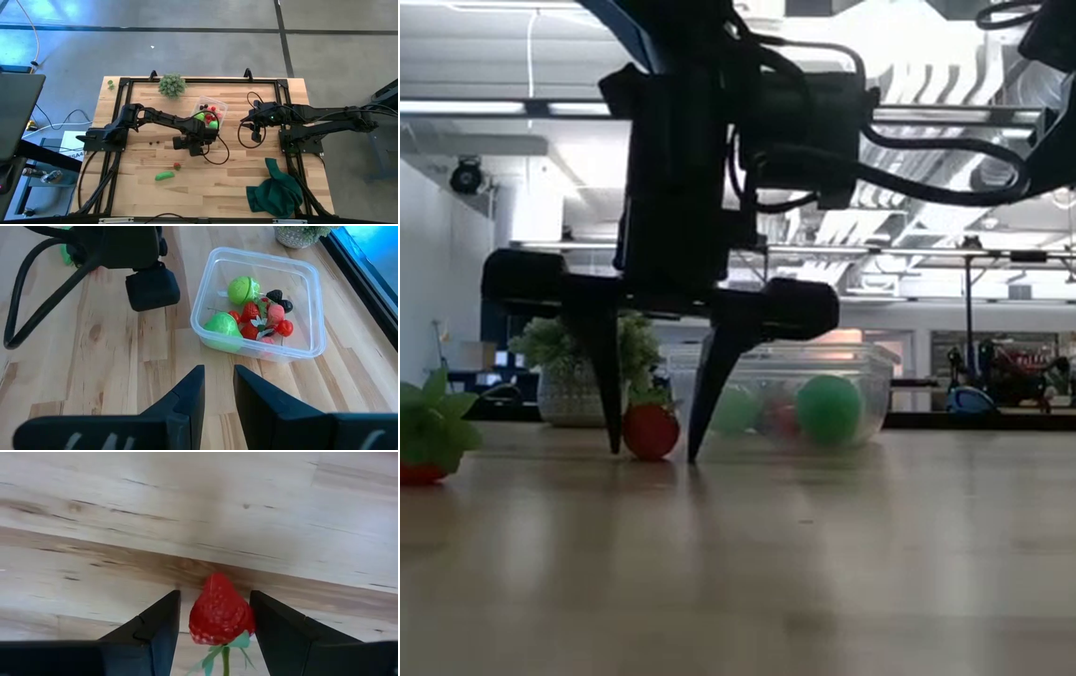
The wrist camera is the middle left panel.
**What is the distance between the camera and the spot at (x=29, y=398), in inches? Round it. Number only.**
10

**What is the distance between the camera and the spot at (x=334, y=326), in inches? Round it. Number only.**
13

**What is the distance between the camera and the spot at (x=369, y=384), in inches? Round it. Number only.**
12

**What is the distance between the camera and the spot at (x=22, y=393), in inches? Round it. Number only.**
10

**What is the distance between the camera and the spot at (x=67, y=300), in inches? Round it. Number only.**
13

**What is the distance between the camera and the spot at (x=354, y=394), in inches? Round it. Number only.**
11

